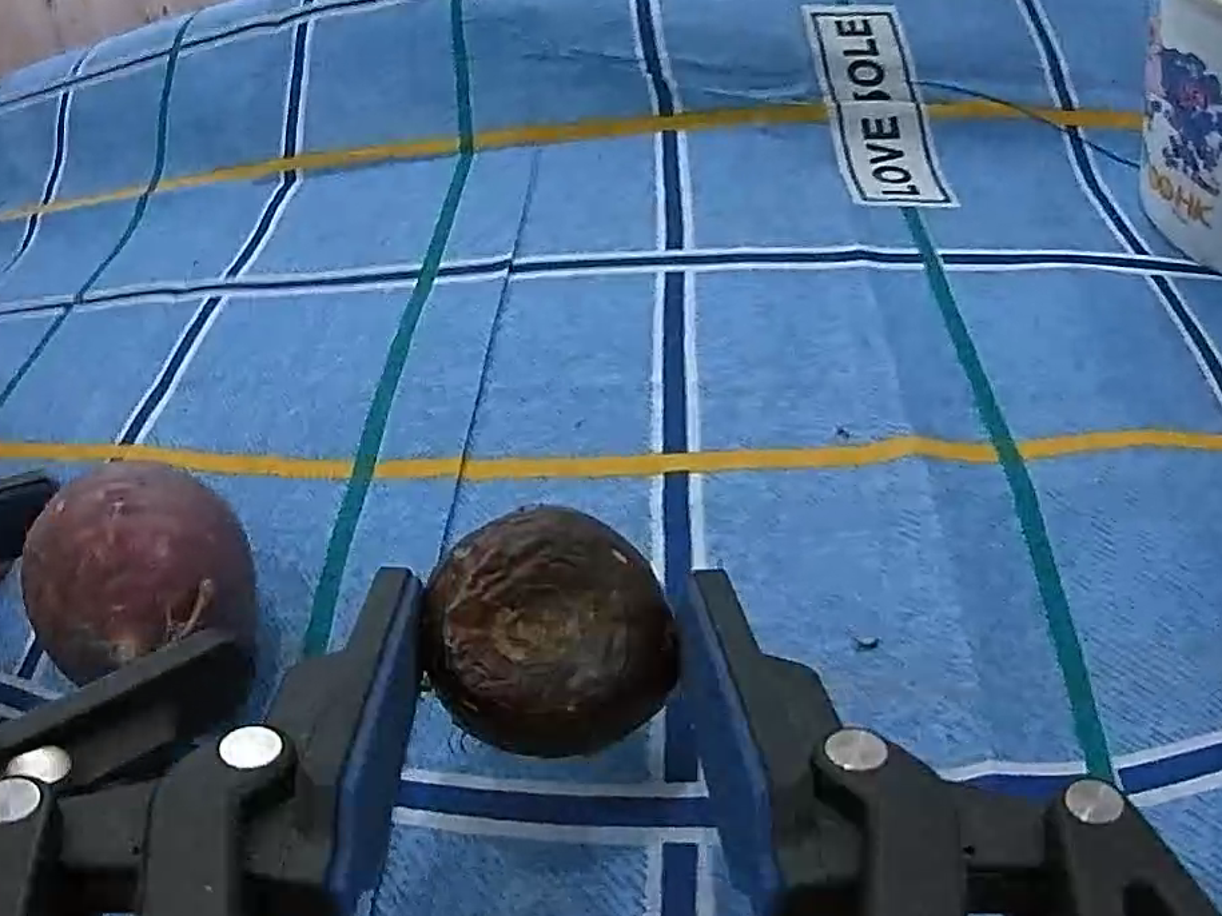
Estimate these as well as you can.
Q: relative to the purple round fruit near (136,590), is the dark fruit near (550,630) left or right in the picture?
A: right
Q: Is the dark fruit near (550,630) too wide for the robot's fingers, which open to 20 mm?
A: Yes
